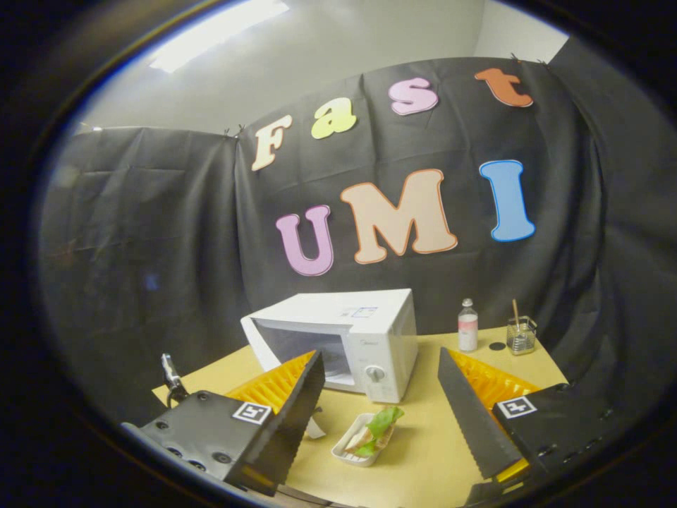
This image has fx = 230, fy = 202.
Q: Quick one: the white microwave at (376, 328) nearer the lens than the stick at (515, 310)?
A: Yes
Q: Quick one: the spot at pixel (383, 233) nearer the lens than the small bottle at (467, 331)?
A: No
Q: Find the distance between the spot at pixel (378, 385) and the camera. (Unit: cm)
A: I'd say 40.1 cm.
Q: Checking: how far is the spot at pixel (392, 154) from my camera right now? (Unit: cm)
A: The depth is 70.4 cm.
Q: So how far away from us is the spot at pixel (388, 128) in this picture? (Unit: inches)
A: Somewhere near 27.5 in.
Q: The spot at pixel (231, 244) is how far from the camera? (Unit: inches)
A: Looks like 43.5 in.
